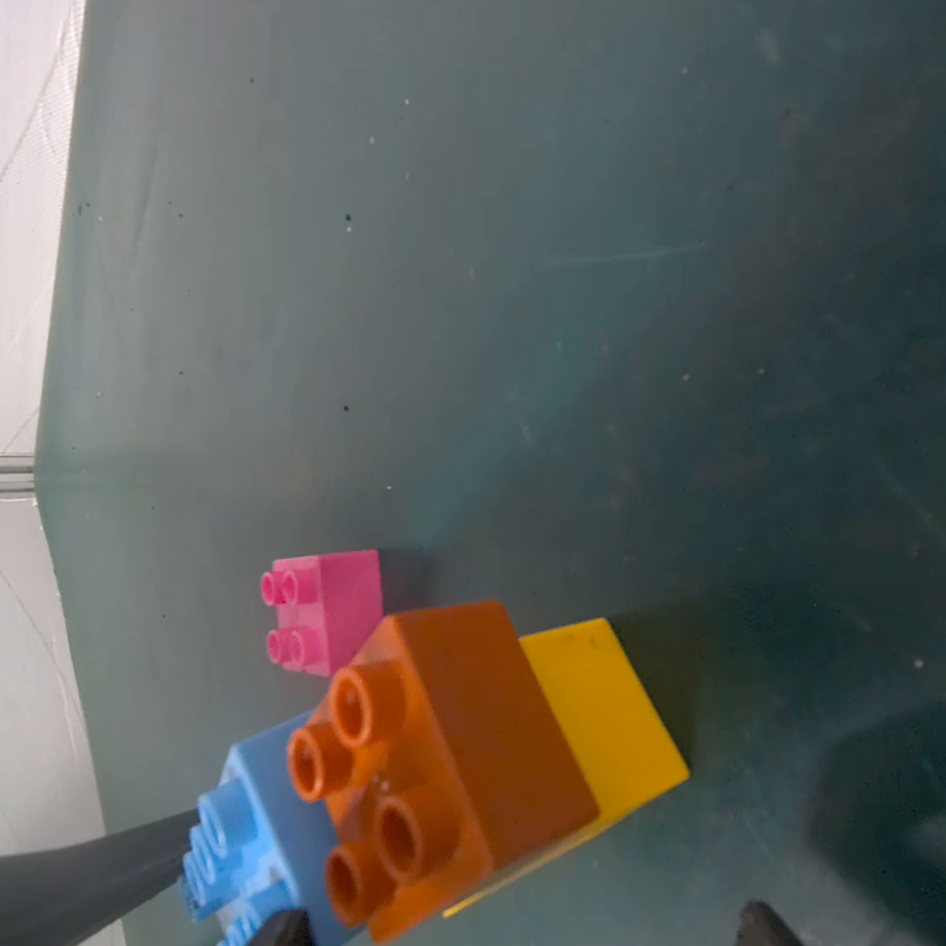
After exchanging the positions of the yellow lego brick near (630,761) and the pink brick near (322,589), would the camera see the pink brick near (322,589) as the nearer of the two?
yes
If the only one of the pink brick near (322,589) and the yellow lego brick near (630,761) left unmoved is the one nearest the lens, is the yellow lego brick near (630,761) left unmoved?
yes
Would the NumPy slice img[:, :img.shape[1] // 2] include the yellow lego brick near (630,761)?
no
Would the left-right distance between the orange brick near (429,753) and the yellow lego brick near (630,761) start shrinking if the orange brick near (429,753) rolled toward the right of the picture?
yes
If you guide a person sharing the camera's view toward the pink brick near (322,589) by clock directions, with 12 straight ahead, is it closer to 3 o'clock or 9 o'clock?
9 o'clock
